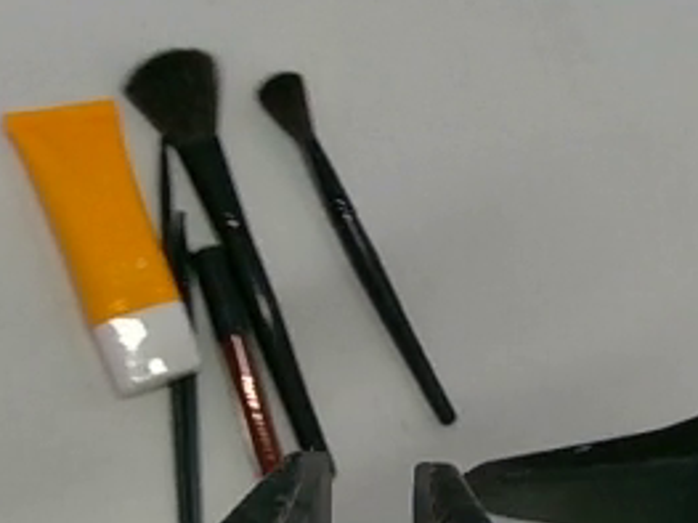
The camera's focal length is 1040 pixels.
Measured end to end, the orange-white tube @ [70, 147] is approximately 11.7 centimetres.
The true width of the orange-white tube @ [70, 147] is 3.4 centimetres.
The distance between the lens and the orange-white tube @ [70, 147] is 39.7 centimetres.
